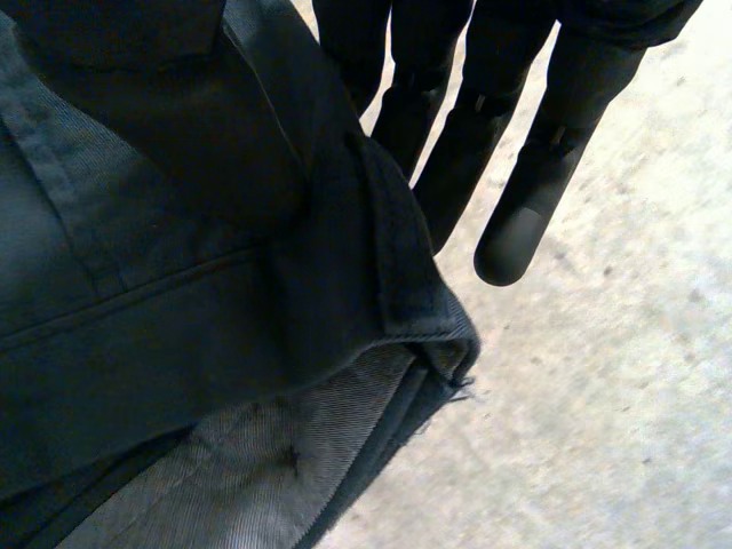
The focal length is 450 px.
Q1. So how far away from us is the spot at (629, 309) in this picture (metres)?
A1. 0.591

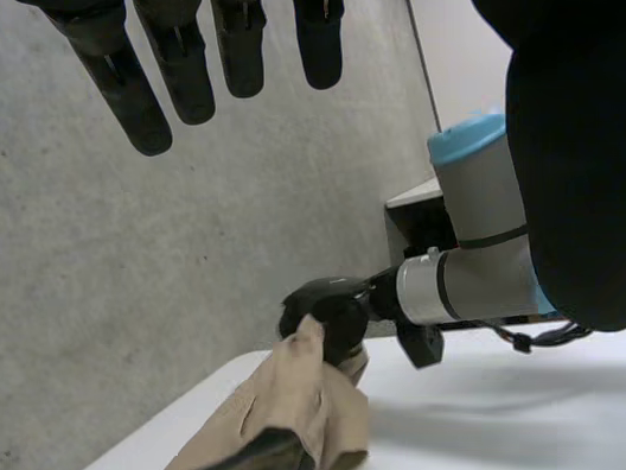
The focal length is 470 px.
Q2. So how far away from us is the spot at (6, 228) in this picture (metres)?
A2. 0.632

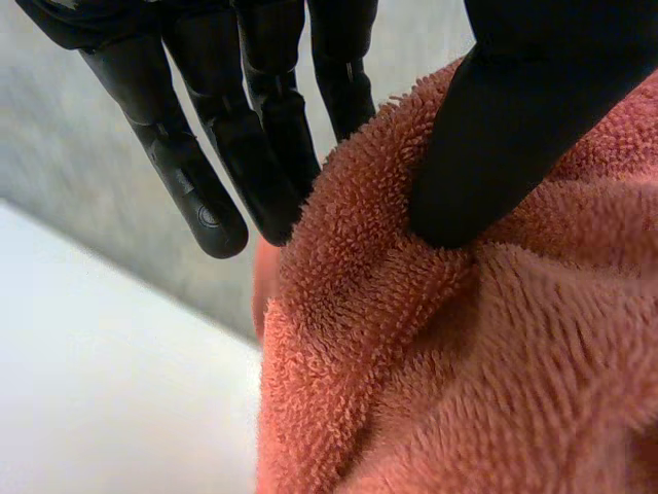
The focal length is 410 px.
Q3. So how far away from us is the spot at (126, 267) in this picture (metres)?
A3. 0.472

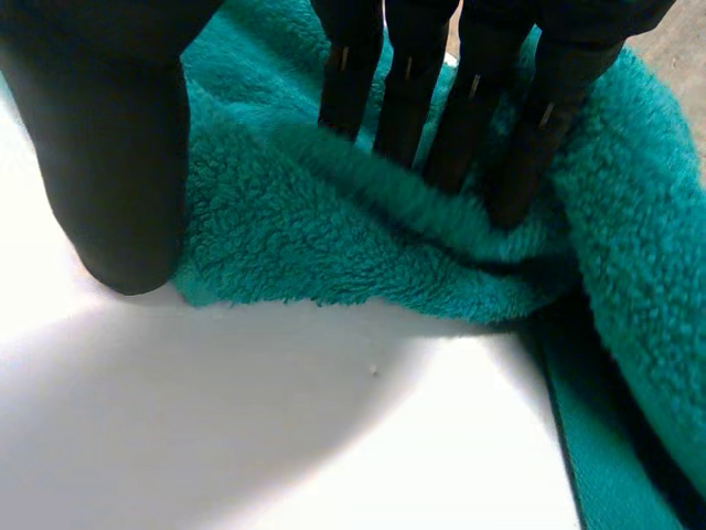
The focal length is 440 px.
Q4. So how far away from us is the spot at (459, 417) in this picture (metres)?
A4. 0.122

